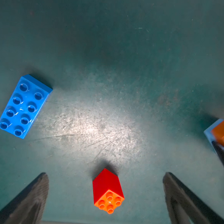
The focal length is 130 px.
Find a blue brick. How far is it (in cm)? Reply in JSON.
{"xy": [24, 106], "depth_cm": 14.3}
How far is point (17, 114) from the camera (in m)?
0.14
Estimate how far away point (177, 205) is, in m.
0.08
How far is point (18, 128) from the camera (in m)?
0.15
